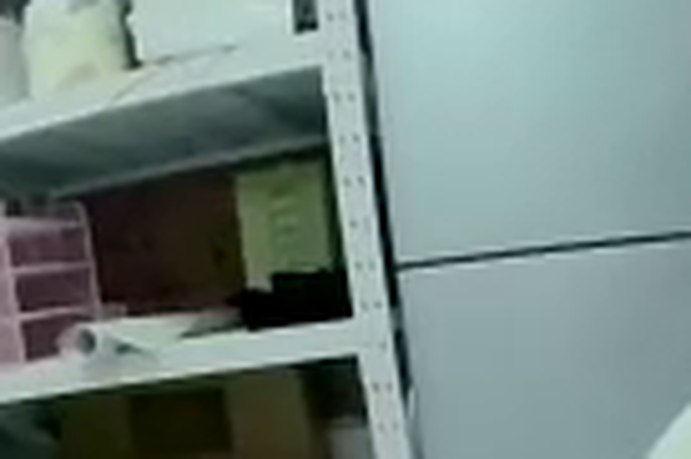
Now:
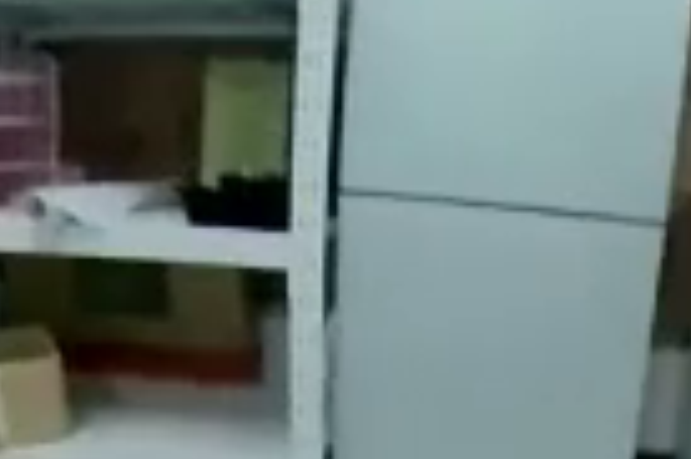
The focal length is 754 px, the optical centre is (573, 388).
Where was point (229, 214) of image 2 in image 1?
[287, 313]
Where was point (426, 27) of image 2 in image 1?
[453, 86]
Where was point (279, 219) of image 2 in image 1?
[341, 306]
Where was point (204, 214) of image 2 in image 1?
[261, 318]
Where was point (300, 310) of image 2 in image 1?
[377, 396]
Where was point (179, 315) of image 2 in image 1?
[243, 449]
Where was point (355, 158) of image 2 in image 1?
[406, 232]
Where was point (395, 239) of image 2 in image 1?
[462, 305]
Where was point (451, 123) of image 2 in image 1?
[497, 177]
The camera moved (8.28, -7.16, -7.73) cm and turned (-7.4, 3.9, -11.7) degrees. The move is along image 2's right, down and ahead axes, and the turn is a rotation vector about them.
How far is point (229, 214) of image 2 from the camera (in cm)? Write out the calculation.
Match in image 1: (287, 313)
Lens distortion: too large to triangulate
Depth ≈ 112.7 cm
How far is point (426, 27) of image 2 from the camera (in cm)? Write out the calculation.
Match in image 1: (453, 86)
Lens distortion: too large to triangulate
Depth ≈ 107.4 cm
